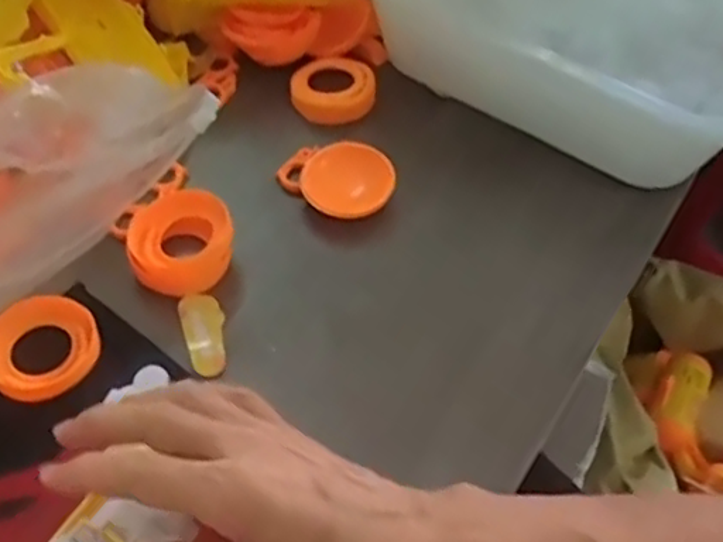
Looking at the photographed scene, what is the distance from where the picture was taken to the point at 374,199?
48.3 centimetres

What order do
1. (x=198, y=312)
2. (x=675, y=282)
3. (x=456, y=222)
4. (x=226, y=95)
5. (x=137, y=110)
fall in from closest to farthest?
(x=137, y=110) < (x=198, y=312) < (x=456, y=222) < (x=226, y=95) < (x=675, y=282)

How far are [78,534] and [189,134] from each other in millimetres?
194

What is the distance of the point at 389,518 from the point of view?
29.4 centimetres

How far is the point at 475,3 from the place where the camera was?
1.665 ft

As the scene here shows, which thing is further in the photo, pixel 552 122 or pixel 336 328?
pixel 552 122

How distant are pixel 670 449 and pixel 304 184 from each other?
2.498 feet

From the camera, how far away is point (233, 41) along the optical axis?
22.02 inches

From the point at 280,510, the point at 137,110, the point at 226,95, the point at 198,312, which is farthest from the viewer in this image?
the point at 226,95

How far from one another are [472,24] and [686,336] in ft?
2.539

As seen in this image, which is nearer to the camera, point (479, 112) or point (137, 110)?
point (137, 110)

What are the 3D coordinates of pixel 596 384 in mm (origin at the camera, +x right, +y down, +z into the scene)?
(202, 98, 702)

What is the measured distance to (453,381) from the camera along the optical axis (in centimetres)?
44.7

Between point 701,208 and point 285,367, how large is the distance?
125.6 centimetres

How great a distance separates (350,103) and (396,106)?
4.0 cm

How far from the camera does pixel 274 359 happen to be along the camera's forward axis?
435 millimetres

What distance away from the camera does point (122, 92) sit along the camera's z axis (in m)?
0.401

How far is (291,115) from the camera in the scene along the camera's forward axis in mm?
543

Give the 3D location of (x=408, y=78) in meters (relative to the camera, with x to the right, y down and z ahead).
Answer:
(0.033, -0.135, 0.568)

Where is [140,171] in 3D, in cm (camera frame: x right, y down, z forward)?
(-11.4, -5.1, 41.1)

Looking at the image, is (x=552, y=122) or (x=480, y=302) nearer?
(x=480, y=302)

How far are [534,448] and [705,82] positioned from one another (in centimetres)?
23.2

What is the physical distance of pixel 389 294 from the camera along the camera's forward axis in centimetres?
46.3
